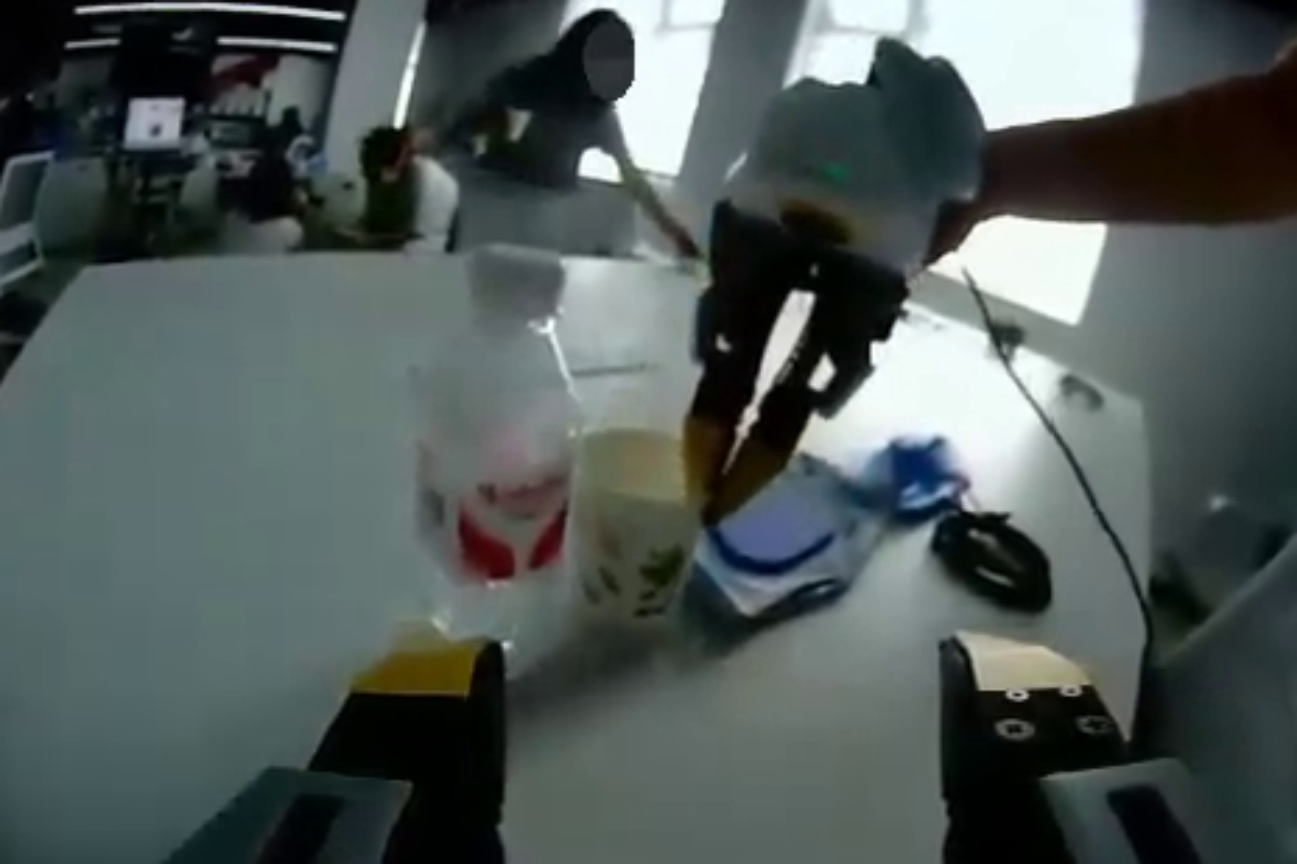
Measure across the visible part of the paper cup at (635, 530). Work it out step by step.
Physical span ≈ 9.0 cm
Endpoints: (635, 429), (635, 622)
Apparent span = 622 - 429 = 193 px
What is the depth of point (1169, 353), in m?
1.78
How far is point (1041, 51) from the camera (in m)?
1.98
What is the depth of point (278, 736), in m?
0.15
